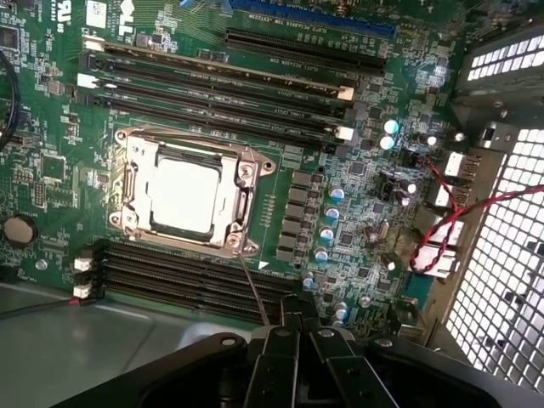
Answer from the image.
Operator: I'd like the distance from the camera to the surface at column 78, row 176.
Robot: Looks like 21.9 cm.
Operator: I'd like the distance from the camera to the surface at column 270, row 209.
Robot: Looks like 21.5 cm.
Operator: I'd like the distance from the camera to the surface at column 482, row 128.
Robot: Looks like 18.5 cm.
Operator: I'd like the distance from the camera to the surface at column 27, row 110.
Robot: Looks like 21.1 cm.
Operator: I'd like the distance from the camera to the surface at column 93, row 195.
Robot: Looks like 22.2 cm.
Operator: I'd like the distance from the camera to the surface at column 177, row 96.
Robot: Looks like 19.8 cm.
